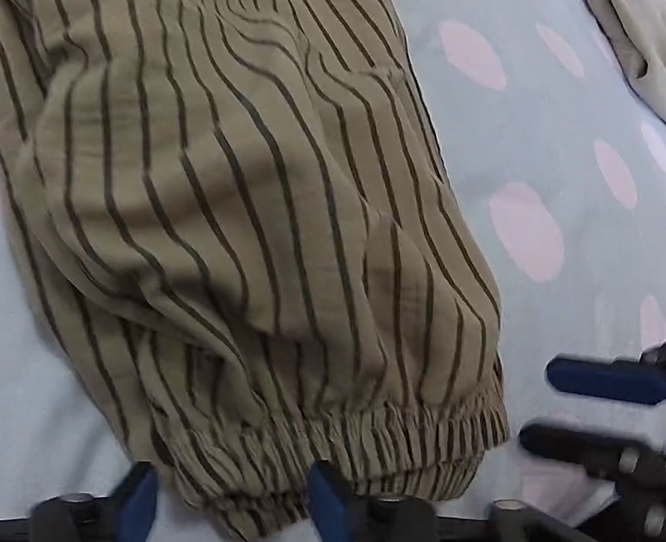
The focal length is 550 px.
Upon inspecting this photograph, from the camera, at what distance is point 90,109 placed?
0.143m

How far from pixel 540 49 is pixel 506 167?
212mm

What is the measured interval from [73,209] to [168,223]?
0.027m

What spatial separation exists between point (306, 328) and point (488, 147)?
0.245 metres

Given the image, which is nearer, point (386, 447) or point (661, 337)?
point (386, 447)

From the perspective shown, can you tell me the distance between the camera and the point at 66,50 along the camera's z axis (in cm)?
15.4

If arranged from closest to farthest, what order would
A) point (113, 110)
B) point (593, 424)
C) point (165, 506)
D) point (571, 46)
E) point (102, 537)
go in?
point (102, 537) < point (113, 110) < point (165, 506) < point (593, 424) < point (571, 46)

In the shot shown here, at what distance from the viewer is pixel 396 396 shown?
0.180 metres

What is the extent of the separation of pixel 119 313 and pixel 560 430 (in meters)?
0.169

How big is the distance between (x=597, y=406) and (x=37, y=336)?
324 mm

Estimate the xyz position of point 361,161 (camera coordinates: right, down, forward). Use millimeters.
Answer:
(11, -39, 197)

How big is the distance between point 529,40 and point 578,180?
0.160 m

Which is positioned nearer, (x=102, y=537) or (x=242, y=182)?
(x=102, y=537)

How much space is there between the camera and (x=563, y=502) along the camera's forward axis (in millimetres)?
282

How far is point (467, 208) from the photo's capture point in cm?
31.6

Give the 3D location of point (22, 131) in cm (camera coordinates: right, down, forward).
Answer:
(-10.8, -5.4, 17.1)

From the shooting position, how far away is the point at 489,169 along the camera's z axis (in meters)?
0.345

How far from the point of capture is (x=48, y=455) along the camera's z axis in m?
0.158

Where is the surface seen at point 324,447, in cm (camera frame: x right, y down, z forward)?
(-0.2, 5.5, 16.9)

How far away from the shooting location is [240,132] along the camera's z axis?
148mm

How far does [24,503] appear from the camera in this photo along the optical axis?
5.85 inches

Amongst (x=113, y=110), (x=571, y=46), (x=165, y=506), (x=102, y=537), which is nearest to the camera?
(x=102, y=537)
